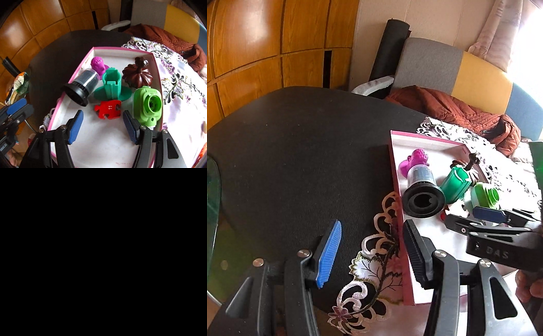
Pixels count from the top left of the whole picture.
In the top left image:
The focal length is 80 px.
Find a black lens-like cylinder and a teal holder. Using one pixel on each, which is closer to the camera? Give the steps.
Black lens-like cylinder: pixel (80, 87), depth ≈ 13.0 cm
Teal holder: pixel (112, 84), depth ≈ 10.9 cm
Depths: 10.9 < 13.0
Answer: teal holder
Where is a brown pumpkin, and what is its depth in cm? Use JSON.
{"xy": [138, 76], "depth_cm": 13.4}
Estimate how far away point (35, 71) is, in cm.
30.0
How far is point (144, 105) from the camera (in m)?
0.100
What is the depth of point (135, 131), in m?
0.069
